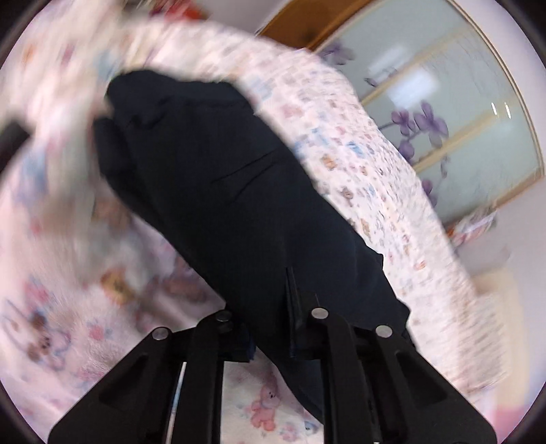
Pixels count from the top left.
Query: What depth would a depth sensor at the camera report for the point at [297, 70] in m? Answer in JSON.
Result: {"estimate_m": 0.478}
Query: What depth would a depth sensor at the camera report for the point at [442, 266] in m? Answer in JSON.
Result: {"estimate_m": 0.779}
Query: What depth would a depth sensor at the camera report for the point at [341, 115] in m? Answer in JSON.
Result: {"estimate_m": 0.564}
Query: What depth would a depth sensor at the camera report for the point at [270, 73] in m? Answer in JSON.
Result: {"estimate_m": 0.374}
